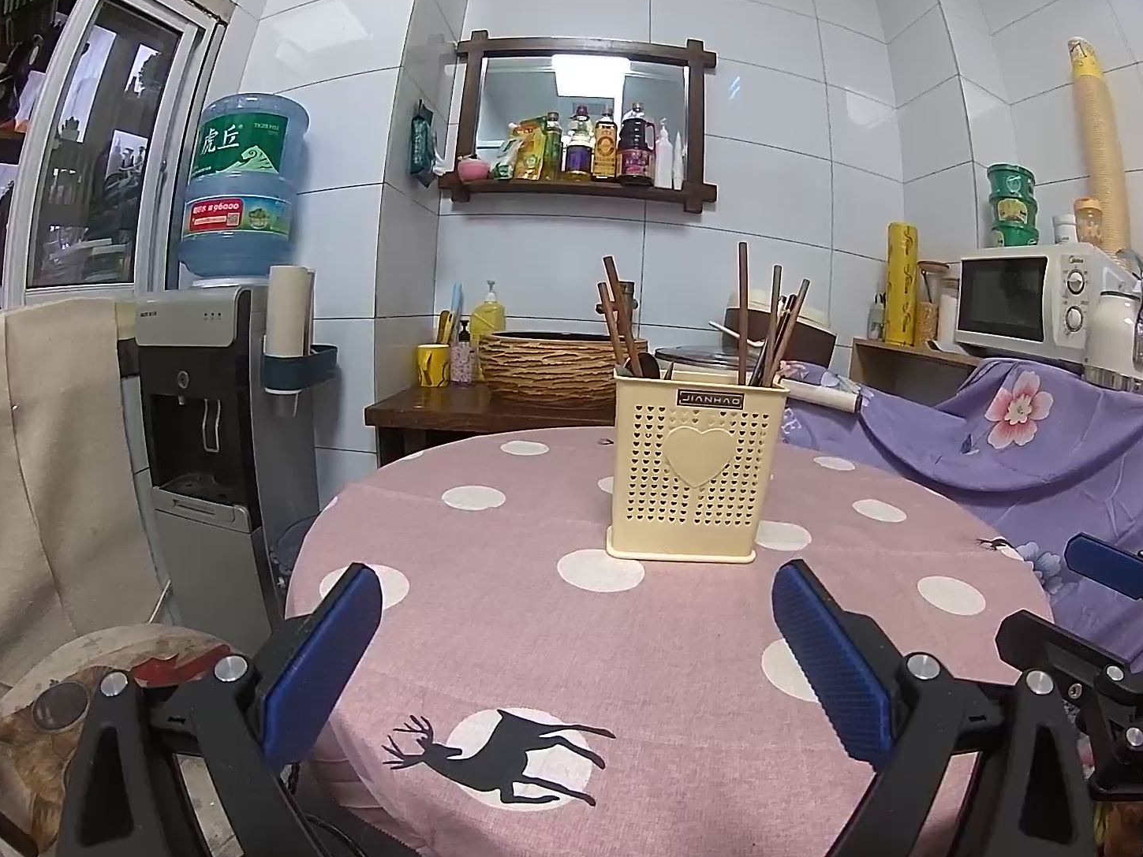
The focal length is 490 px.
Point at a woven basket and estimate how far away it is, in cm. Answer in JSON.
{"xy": [543, 367], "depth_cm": 95.0}
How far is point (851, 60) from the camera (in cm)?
111.6
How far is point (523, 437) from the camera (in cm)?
78.0
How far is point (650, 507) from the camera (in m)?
0.40
